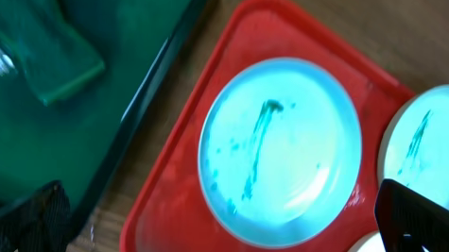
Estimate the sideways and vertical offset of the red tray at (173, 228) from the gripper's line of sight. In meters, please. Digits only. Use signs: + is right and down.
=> (-0.046, 0.168)
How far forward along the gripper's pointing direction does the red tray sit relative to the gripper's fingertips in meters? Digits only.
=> 0.125
